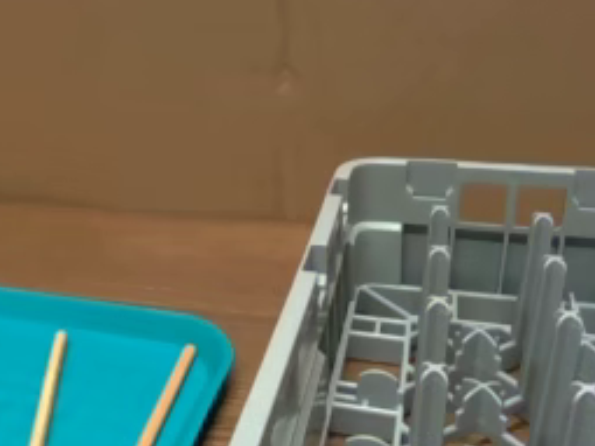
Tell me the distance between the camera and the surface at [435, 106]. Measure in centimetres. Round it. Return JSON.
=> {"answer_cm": 58}
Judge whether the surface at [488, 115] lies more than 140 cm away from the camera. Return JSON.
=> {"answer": false}
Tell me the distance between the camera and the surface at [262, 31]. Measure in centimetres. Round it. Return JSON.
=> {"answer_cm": 58}
